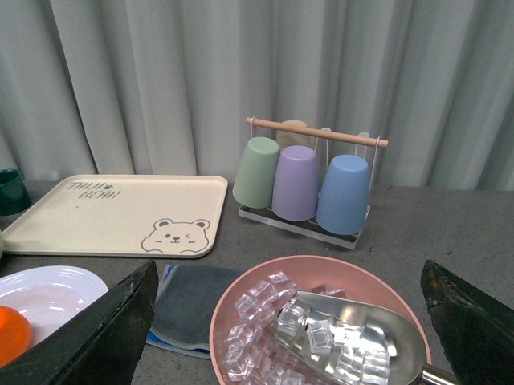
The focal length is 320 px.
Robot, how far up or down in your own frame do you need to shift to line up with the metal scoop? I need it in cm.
For the arm to point straight at the metal scoop, its up/down shift in the gripper's own frame is 18.8 cm down.
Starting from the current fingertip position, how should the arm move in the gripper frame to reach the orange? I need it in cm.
Your fingertips get to the orange if you move the hand 28.6 cm to the left, 24.1 cm down and 16.2 cm forward.
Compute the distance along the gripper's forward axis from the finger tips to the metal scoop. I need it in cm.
Counting only the direction the gripper points, the metal scoop is ahead of the jaw tips by 11.7 cm.
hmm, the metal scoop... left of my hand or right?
To reach the metal scoop, the hand has to go right.
